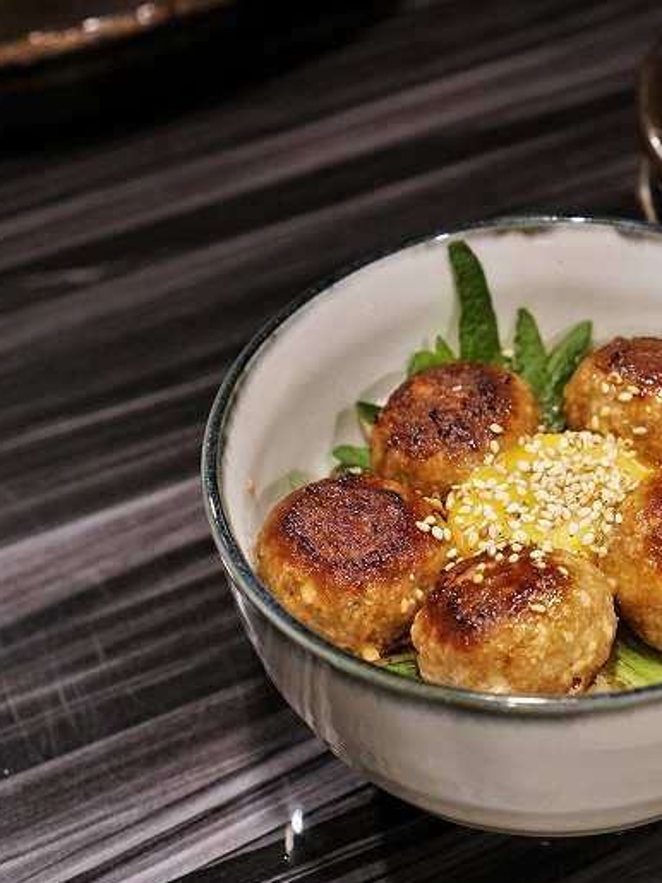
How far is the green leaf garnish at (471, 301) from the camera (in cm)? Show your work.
Opposite edges: (467, 244), (480, 362)
Real size ≈ 2.8 cm
Size in the image = sqrt((480 - 467)^2 + (362 - 244)^2) = 119 px
Focal length ≈ 2620 px
Depth = focal length * real size / size in the image = 2620 * 2.8 / 119 = 61.6 cm
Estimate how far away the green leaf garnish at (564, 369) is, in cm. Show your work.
Opposite edges: (586, 321), (548, 429)
Real size ≈ 2.8 cm
Size in the image = sqrt((586 - 548)^2 + (429 - 321)^2) = 114 px
Depth = focal length * real size / size in the image = 2620 * 2.8 / 114 = 64.4 cm
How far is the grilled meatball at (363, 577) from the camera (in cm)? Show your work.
Opposite edges: (271, 510), (426, 598)
Real size ≈ 3.8 cm
Size in the image = sqrt((426 - 271)^2 + (598 - 510)^2) = 178 px
Depth = focal length * real size / size in the image = 2620 * 3.8 / 178 = 55.9 cm
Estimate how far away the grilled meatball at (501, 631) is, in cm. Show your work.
Opposite edges: (412, 622), (617, 622)
Real size ≈ 4.3 cm
Size in the image = 617 - 412 = 205 px
Depth = focal length * real size / size in the image = 2620 * 4.3 / 205 = 55.0 cm
